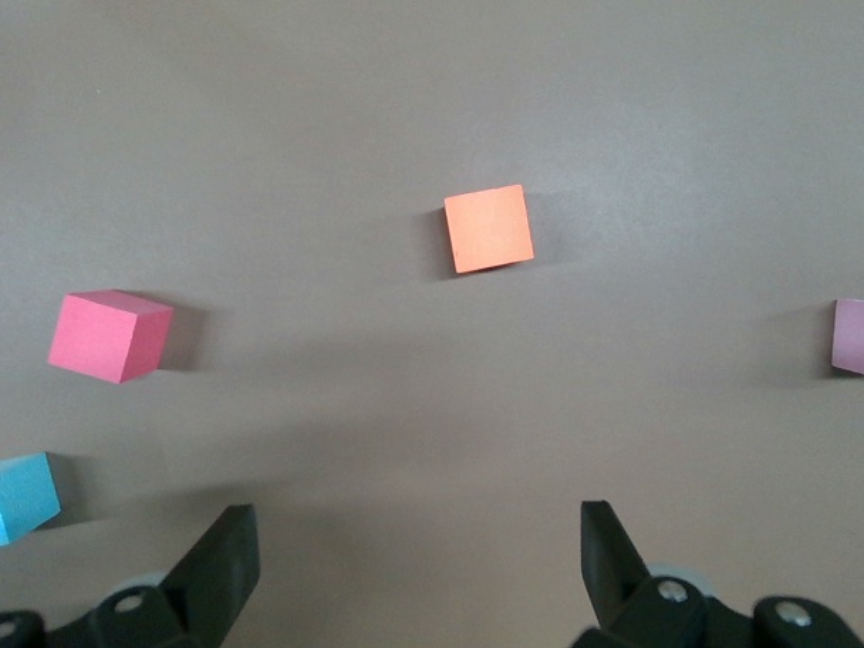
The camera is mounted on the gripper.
[request] If this photo were printed on thin paper and viewed through the back against a light, would the deep pink block located at 111,331 appear to the left or right of the orange block located at 488,220?
A. left
B. right
[reply] B. right
[request] From the viewpoint of someone facing the lens, which side is the orange block located at 488,220 on when compared to the deep pink block located at 111,331, right or left?
A. left
B. right
[reply] A. left
